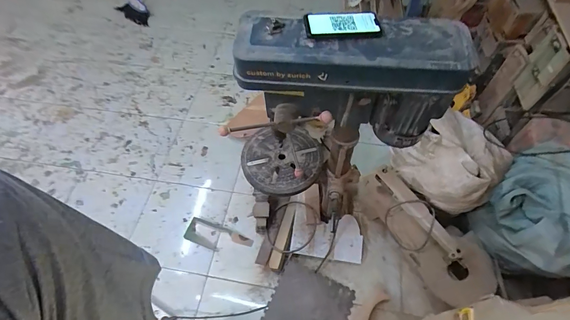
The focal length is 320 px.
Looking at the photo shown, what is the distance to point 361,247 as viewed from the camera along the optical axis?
1308 mm

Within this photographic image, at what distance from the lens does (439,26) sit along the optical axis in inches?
26.27

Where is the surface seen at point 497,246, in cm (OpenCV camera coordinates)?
(76.2, 31.0, 112.9)

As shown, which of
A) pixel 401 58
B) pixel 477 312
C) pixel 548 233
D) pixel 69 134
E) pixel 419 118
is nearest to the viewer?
pixel 477 312

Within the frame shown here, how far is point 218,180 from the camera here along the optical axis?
154.7cm

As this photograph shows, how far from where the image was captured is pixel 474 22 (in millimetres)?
1762

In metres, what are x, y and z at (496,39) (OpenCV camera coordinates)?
(1.010, -0.578, 1.507)

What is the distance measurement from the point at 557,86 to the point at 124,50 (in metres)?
2.11

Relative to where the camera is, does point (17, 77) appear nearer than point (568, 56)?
No

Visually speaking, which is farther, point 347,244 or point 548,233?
point 347,244

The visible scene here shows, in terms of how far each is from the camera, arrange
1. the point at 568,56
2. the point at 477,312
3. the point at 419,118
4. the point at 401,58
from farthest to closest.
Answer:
the point at 568,56
the point at 419,118
the point at 401,58
the point at 477,312

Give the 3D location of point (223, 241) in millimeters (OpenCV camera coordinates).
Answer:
(-272, 357, 1383)

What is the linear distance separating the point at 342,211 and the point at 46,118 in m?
1.64

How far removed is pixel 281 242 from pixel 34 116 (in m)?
1.53

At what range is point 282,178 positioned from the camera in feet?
3.42

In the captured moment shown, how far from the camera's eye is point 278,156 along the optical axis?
1090 millimetres

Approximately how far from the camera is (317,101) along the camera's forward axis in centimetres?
77.2

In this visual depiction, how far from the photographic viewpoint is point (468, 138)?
121.8cm

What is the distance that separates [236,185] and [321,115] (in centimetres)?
89.3

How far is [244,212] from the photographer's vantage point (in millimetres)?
1442

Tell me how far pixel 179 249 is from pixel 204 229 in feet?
0.43

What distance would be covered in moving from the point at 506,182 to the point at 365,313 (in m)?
0.71

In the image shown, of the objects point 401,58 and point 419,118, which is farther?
point 419,118
